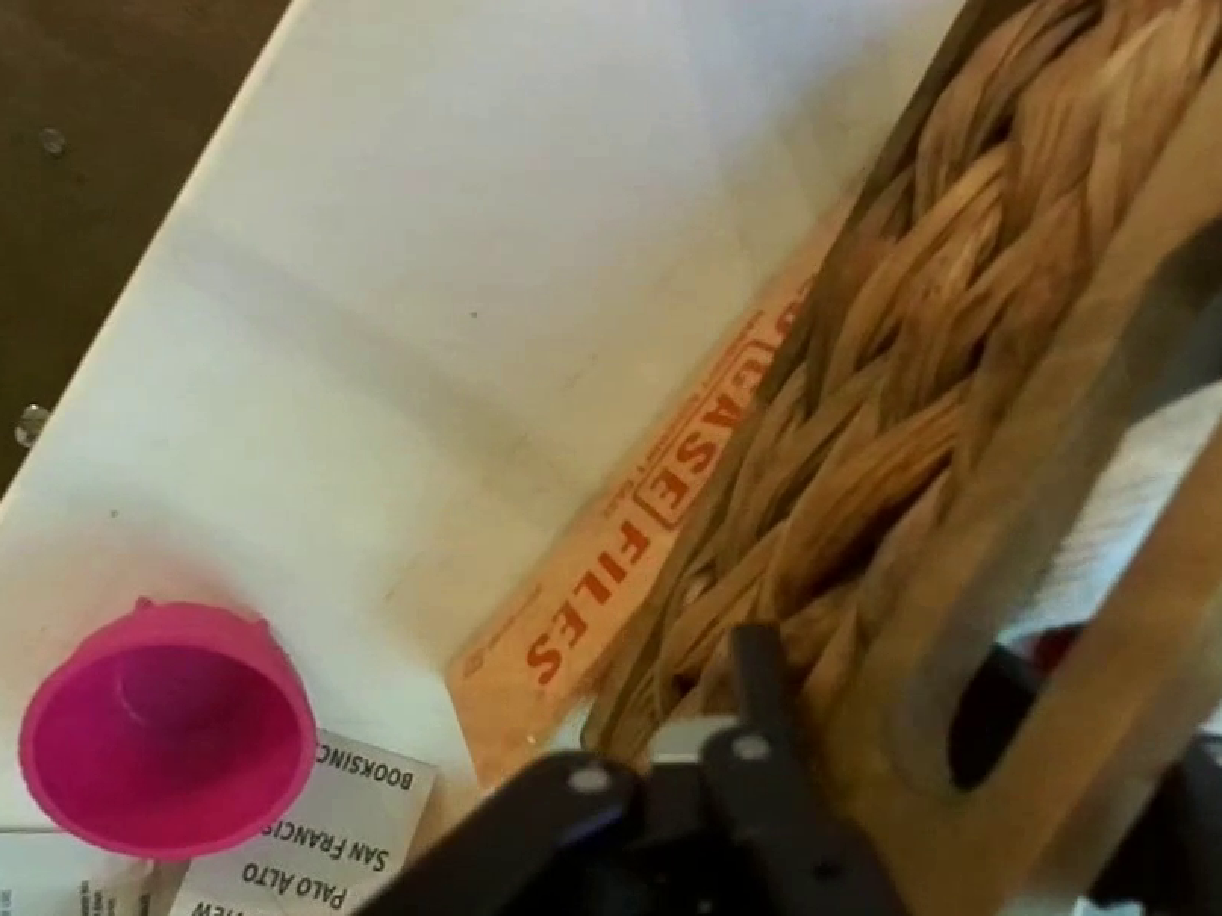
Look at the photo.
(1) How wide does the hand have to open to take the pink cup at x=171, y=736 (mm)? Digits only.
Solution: 62
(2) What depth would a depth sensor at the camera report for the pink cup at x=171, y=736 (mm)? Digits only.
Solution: 272
